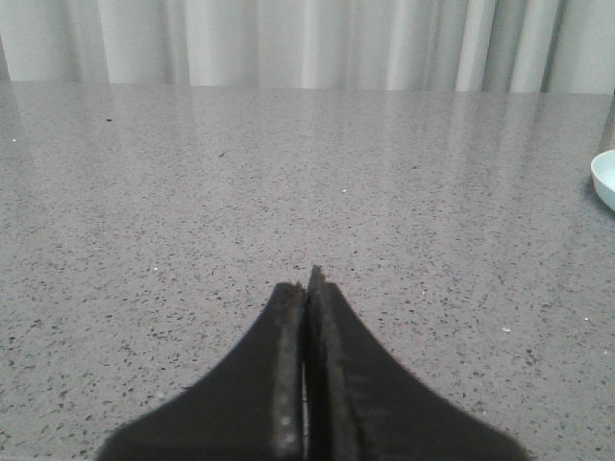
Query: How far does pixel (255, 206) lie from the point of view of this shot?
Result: 0.349 meters.
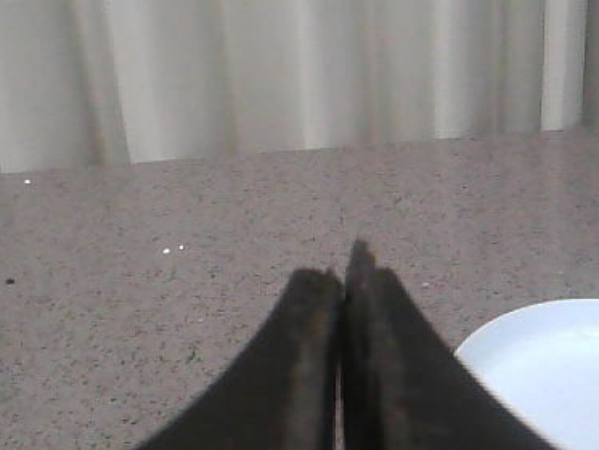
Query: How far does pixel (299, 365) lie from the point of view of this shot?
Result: 0.090 meters.
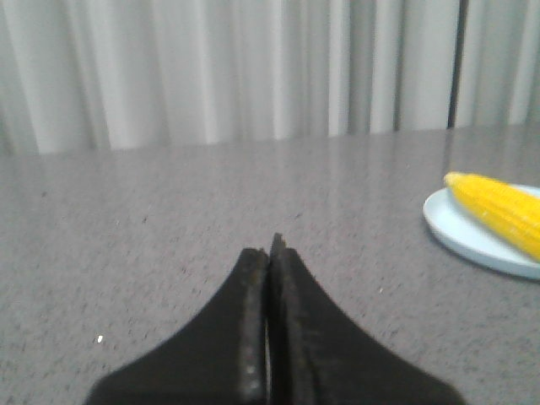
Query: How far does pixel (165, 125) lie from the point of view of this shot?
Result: 0.790 meters.
